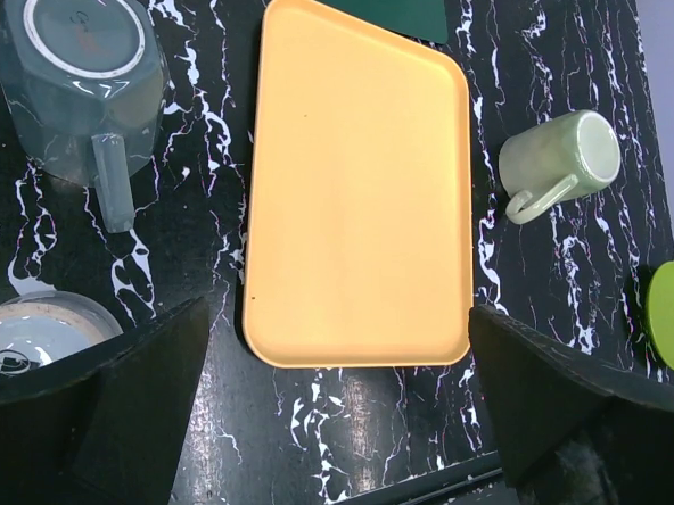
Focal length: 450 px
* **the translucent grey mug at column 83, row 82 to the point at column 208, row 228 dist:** 14.1cm
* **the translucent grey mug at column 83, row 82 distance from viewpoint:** 19.7cm
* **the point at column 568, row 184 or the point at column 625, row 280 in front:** The point at column 568, row 184
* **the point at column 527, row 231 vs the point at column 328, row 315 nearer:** The point at column 328, row 315
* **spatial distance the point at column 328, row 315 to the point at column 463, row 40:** 34.3cm
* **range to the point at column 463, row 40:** 48.3cm
